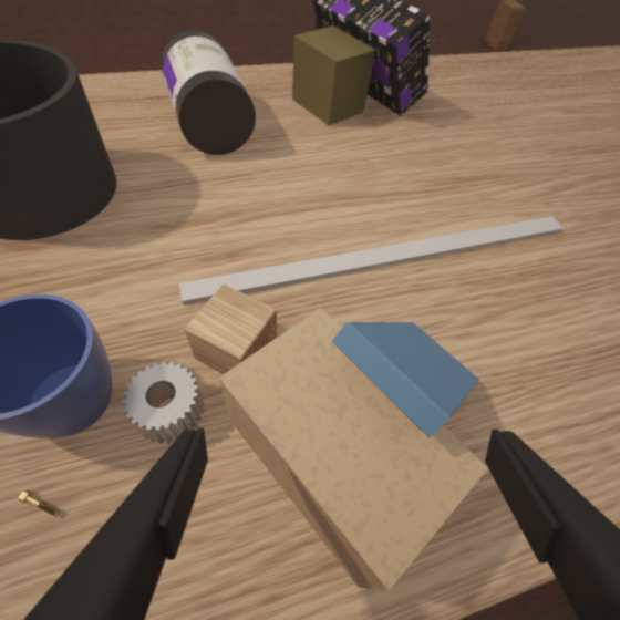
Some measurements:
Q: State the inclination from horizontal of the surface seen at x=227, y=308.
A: 0 deg
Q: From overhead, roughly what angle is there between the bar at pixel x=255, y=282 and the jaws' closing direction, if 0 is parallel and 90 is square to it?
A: 17 deg
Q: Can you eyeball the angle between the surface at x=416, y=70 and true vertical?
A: 0 deg
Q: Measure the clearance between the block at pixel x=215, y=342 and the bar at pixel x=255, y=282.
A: 0.6 in
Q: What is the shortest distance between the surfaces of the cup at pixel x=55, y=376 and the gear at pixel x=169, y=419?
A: 0.3 in
